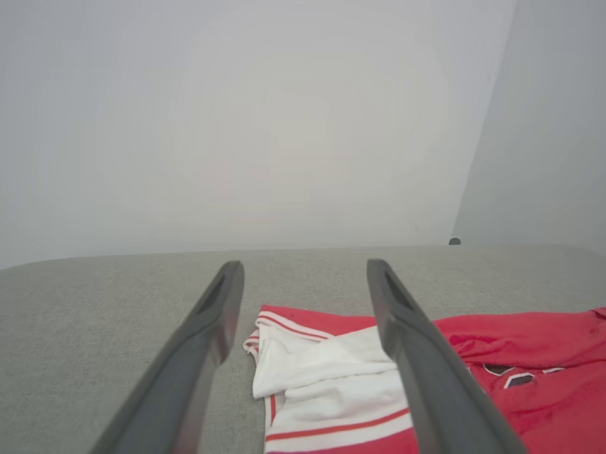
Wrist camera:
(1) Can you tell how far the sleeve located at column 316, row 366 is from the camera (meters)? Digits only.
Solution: 0.249
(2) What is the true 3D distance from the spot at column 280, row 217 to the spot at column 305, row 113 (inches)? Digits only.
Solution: 8.9
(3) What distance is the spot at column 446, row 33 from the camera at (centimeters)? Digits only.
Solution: 58.4
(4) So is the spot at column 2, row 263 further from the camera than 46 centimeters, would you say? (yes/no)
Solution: yes
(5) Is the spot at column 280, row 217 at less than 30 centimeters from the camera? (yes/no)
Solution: no
